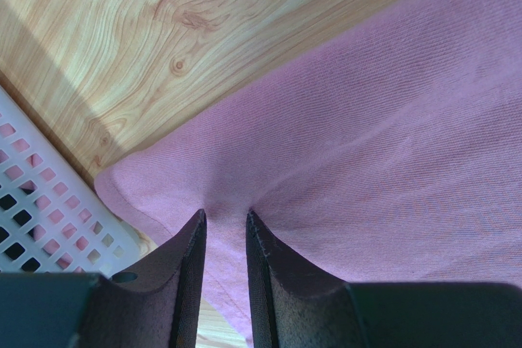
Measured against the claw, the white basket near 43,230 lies left.
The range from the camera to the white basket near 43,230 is 0.16 m.
